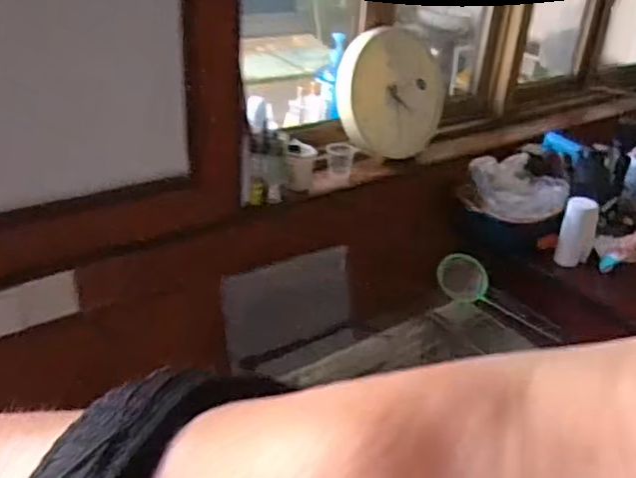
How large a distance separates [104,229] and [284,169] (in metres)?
0.388

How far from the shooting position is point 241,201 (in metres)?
1.267

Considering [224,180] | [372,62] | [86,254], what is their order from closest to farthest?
[86,254], [224,180], [372,62]

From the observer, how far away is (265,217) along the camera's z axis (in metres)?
1.328

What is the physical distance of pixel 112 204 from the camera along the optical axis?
1.118 metres

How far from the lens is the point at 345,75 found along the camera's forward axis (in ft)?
4.664

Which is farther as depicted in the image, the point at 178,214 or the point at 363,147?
the point at 363,147

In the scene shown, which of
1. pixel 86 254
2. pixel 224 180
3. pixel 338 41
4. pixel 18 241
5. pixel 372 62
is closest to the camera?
pixel 18 241

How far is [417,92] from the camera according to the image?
1554 mm

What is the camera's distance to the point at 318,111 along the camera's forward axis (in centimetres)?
156.0

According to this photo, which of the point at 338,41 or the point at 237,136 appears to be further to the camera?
the point at 338,41

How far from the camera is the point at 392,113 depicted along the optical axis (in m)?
1.505

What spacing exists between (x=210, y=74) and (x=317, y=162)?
0.374m

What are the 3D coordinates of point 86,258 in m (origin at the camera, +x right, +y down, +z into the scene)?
(-0.414, 0.035, 1.118)

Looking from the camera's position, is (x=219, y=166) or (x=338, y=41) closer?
(x=219, y=166)

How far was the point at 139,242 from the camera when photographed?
1178mm

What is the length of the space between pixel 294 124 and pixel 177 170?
463 mm

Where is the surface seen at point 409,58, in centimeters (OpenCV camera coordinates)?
(22.2, -43.6, 151.4)

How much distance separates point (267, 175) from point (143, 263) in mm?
305

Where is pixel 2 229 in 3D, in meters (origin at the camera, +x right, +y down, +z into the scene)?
(-0.494, -0.015, 0.978)

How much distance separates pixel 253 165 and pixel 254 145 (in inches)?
1.59

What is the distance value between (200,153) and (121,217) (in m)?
0.186

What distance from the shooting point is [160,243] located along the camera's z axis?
3.961 feet
